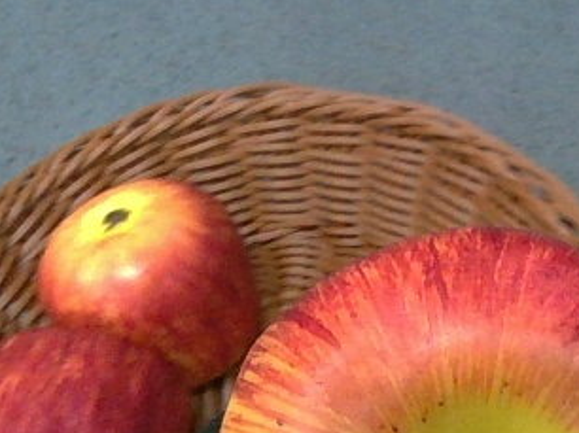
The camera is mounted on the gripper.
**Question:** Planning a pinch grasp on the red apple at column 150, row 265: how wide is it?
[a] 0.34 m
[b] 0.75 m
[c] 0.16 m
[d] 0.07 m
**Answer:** [d]

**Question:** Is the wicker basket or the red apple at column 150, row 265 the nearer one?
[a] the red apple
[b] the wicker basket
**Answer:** [a]

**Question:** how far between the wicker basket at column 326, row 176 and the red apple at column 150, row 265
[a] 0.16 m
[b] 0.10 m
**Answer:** [b]

